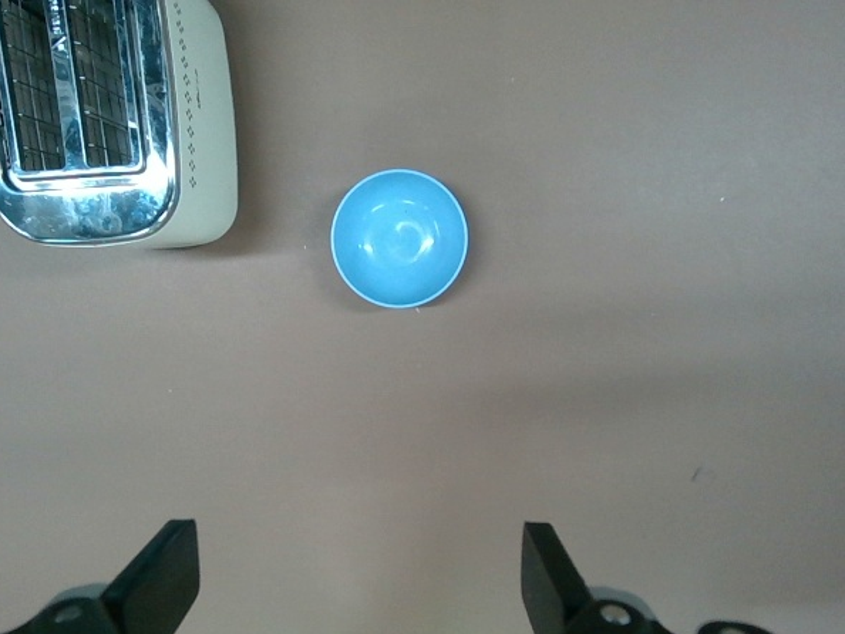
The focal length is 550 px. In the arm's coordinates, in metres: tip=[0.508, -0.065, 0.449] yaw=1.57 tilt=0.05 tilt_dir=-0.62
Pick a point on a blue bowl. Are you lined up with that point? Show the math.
Blue bowl: pixel (400, 233)
Spot straight below the gripper: (397, 350)
Offset right in the picture ≈ 0.006 m
Offset up in the picture ≈ 0.126 m
Picture right, in the arm's axes = (cos(yaw), sin(yaw)) = (cos(1.57), sin(1.57)) = (0.001, 1.000)
Picture up, in the arm's axes = (-sin(yaw), cos(yaw)) = (-1.000, 0.001)
Move = offset right × picture right + offset up × picture up = 0.006 × (0.001, 1.000) + 0.126 × (-1.000, 0.001) = (-0.126, 0.006) m
Goal = tip + move = (0.508, -0.065) + (-0.126, 0.006) = (0.382, -0.059) m
Length of the move = √((-0.126)² + 0.006²) = 0.126 m
Lined up (within 0.02 m)? 0.126 ≥ 0.02, so no
